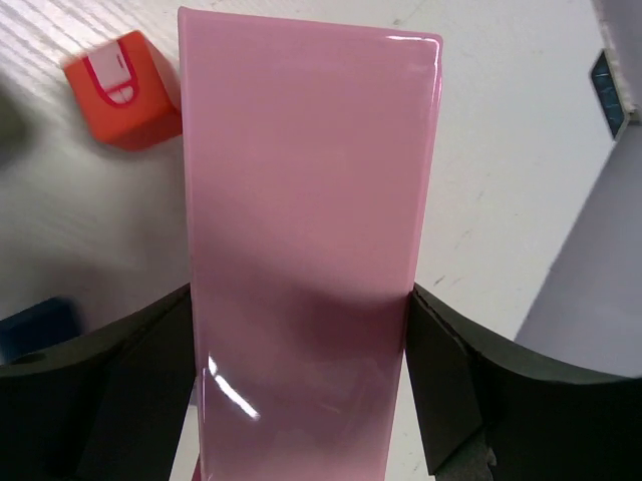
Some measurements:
Input: Find the difference in distance from the camera, the point at (522, 249) versus the point at (210, 311). Tell me briefly.
Output: It's 0.265 m farther away.
Input: Along the viewing direction, how far away is the point at (402, 293)? Tell me briefly.
Output: Approximately 0.128 m.
Input: Not the pixel distance, the real one: how far is the point at (522, 249) from the point at (316, 450)? Tell me briefly.
Output: Somewhere around 0.324 m.
Input: Give the depth of the point at (100, 367) relative to the camera. Tell me briefly.
Output: Roughly 0.076 m from the viewpoint.
Input: Could you estimate how far the point at (316, 450) is from the camera? Tell me briefly.
Output: I'd say 0.146 m.
Input: I'd like to know the distance between the point at (210, 311) and the point at (376, 198). Tell me briefly.
Output: I'd say 0.062 m.
Input: What depth would a depth sensor at the camera report for the point at (29, 151)? Tell me briefly.
Output: I'd estimate 0.159 m.
Input: Please report the distance between the lens and the point at (376, 198). Tell me briefly.
Output: Roughly 0.117 m.
